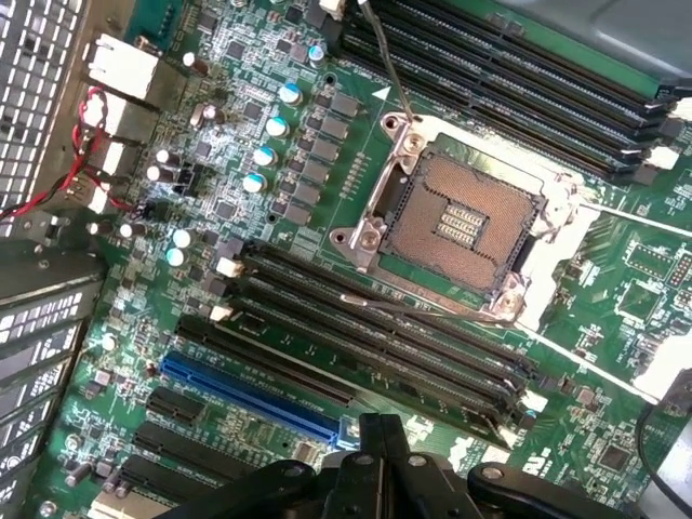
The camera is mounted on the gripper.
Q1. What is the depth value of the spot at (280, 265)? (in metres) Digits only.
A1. 0.198

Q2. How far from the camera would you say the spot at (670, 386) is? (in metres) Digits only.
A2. 0.152

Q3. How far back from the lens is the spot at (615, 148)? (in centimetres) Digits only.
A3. 18.3

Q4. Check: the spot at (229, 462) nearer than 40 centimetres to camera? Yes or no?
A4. yes

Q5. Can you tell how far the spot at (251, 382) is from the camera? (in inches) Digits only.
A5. 8.3

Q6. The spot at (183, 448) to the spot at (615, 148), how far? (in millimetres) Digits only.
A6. 245

